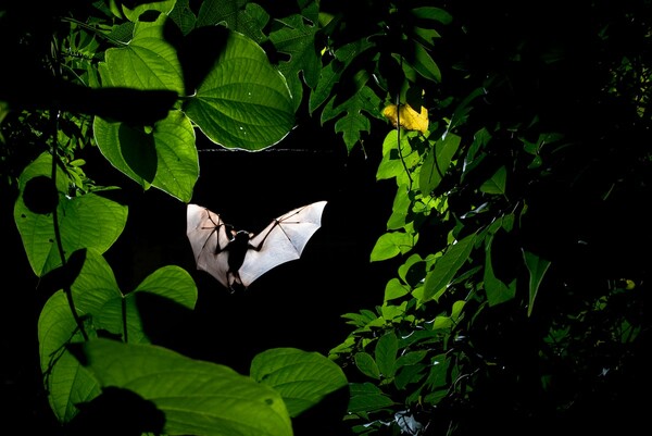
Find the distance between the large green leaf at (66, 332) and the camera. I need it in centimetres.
69
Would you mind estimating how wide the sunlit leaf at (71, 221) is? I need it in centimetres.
11
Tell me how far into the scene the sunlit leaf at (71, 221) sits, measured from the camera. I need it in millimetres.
744
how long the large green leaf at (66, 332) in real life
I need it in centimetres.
16
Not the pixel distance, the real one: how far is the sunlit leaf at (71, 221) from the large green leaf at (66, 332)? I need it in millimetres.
122
